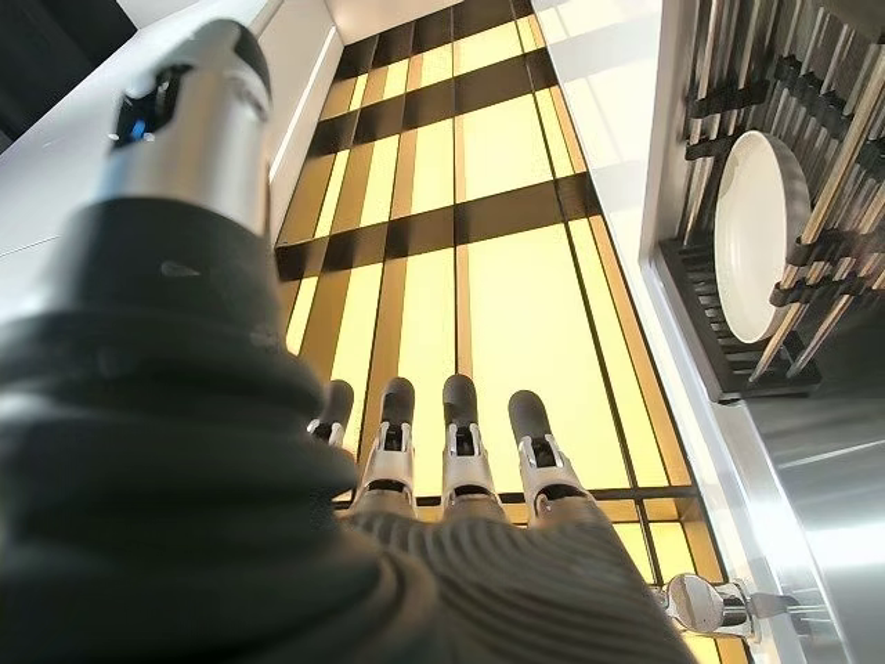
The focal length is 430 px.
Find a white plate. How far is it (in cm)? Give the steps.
Location: (764, 206)
Edge pixels: (732, 331), (780, 141)
Size in the image = √((780 − 732)² + (331 − 141)²) = 196 px
Physical size ≈ 19.0 cm
Depth = focal length × physical size / size in the image = 430 × 19.0 / 196 = 41.7 cm
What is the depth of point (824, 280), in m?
0.308
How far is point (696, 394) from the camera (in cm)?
48.1
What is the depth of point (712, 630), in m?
0.357
